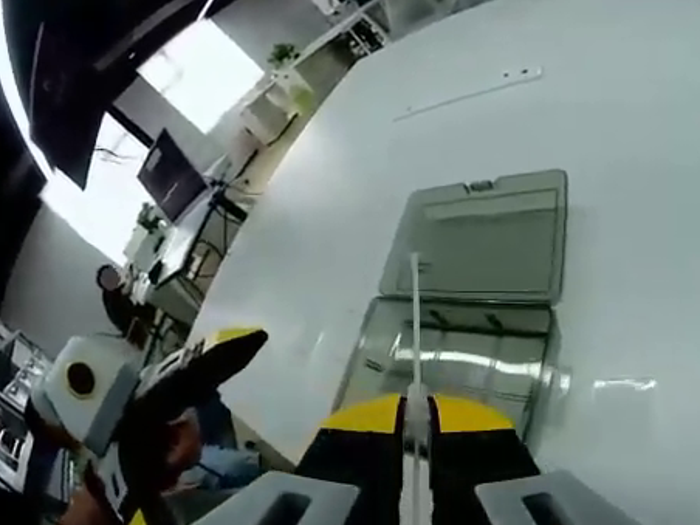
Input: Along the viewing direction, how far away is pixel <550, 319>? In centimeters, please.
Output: Close to 17.6 centimeters.
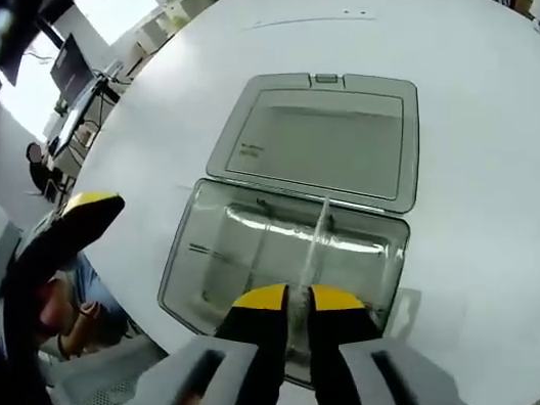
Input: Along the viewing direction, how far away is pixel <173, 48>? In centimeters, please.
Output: Close to 52.6 centimeters.
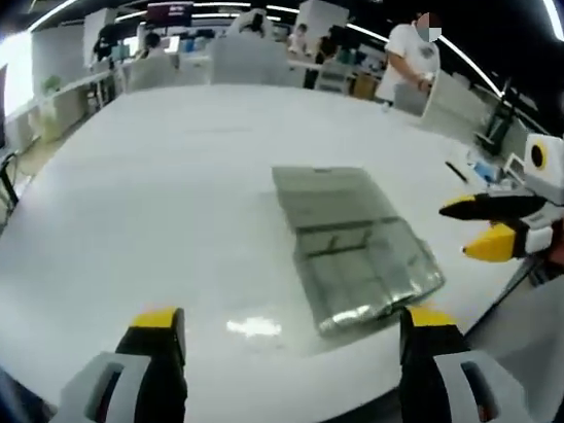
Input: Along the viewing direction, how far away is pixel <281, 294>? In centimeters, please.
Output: Close to 22.6 centimeters.
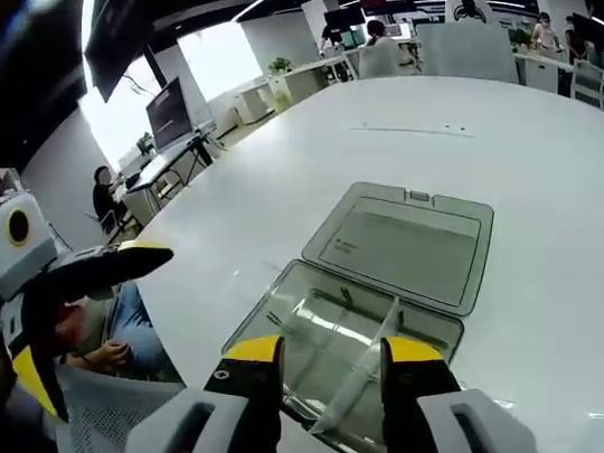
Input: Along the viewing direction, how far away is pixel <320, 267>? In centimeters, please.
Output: Close to 21.3 centimeters.
